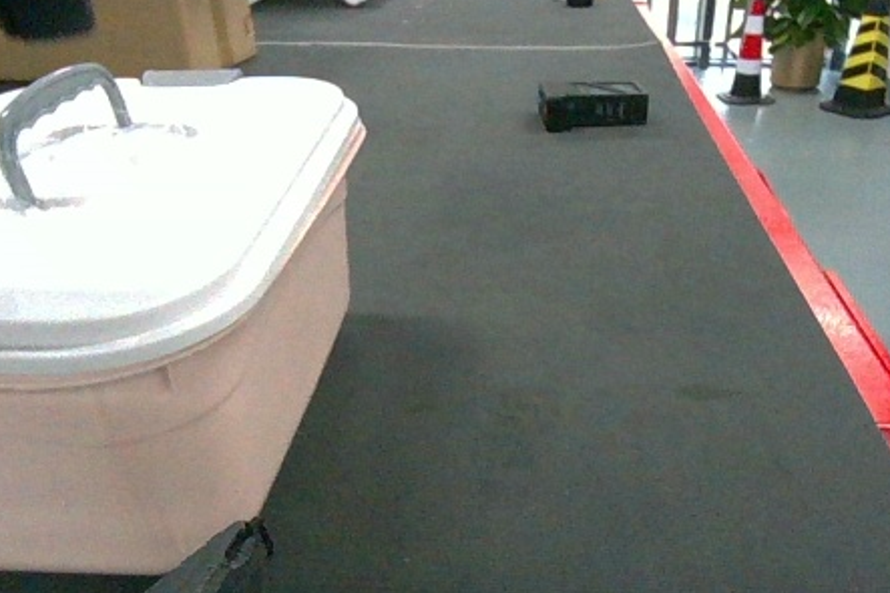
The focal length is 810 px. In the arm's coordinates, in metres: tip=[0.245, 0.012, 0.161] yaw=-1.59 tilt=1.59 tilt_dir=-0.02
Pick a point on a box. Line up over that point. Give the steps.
Box: pixel (103, 366)
Going straight down, the gripper lands: below the image
Gap right in the image: about -0.153 m
Gap up in the image: about 0.164 m
Image right, in the arm's axes = (cos(yaw), sin(yaw)) = (cos(-1.59), sin(-1.59)) = (-0.019, -1.000)
Image up, in the arm's axes = (-sin(yaw), cos(yaw)) = (1.000, -0.019)
Move = gap right * image right + gap up * image up = -0.153 * (-0.019, -1.000) + 0.164 * (1.000, -0.019) = (0.167, 0.150) m
Goal = tip + move = (0.245, 0.012) + (0.167, 0.150) = (0.412, 0.162) m
Length of the move = sqrt(0.167^2 + 0.150^2) = 0.224 m
Lined up already (within 0.02 m)? 0.224 >= 0.02, so no
